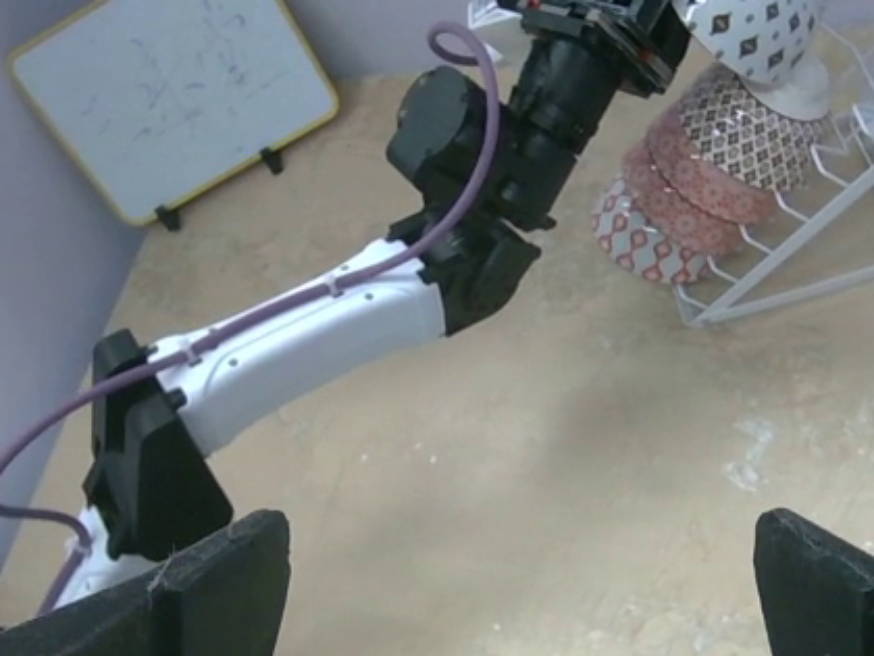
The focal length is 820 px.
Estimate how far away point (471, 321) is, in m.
0.56
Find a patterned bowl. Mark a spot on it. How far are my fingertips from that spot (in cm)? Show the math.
Where the fingertips would meet: pixel (519, 527), depth ≈ 15.0 cm
Patterned bowl: pixel (629, 240), depth ≈ 63.5 cm
Ahead = object depth - fingertip depth = 63.5 - 15.0 = 48.5 cm
Right of the fingertips ≈ 8.1 cm
Down from the fingertips ≈ -17.1 cm
Total distance = √(ahead² + right² + down²) = √(48.5² + 8.1² + (-17.1)²) = 52.1 cm
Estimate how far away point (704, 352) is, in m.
0.68
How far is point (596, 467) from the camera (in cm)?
67.4
